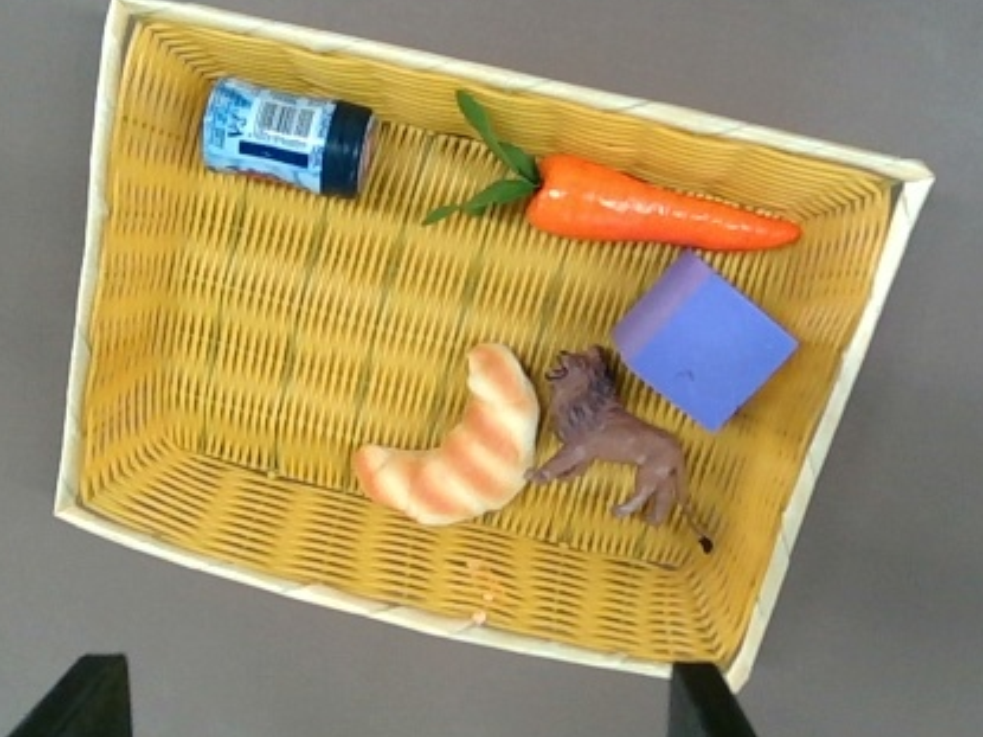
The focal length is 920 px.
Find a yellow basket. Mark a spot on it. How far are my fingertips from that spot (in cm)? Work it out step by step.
Where the fingertips would meet: at (409, 681), depth: about 16.4 cm
Yellow basket: at (266, 330), depth: about 51.9 cm
Forward = object depth - fingertip depth = 51.9 - 16.4 = 35.5 cm
Right of the fingertips: about -10.4 cm
Down from the fingertips: about -6.9 cm
Distance = sqrt(forward^2 + right^2 + down^2) = sqrt(35.5^2 + (-10.4)^2 + (-6.9)^2) = 37.6 cm
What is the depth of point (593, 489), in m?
0.524
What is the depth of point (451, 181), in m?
0.488
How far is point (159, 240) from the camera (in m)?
0.495
